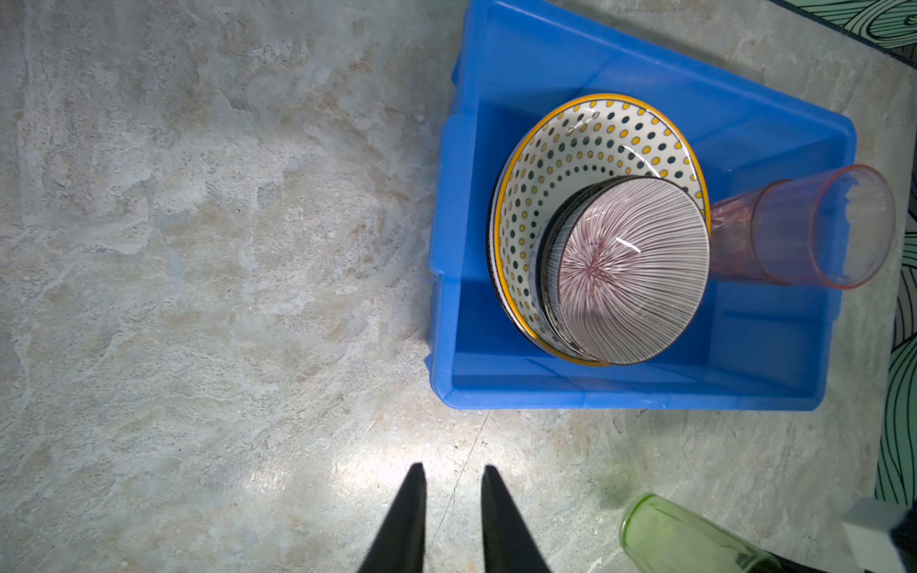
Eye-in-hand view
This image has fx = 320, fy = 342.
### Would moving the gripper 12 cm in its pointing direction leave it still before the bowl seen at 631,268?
Yes

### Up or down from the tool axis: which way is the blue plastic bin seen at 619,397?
Go down.

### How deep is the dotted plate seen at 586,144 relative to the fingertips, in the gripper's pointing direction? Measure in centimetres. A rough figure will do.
24 cm more.

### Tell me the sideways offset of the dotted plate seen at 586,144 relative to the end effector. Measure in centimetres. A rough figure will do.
It's 12 cm right.

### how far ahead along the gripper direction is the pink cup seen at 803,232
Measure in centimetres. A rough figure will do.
16 cm along the approach axis.

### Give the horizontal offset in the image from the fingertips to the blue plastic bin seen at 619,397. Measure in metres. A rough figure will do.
Around 0.12 m right.

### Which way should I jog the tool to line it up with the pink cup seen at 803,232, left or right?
The pink cup seen at 803,232? right.

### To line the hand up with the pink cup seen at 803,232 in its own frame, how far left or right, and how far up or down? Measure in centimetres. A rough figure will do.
It's 26 cm right and 2 cm up.

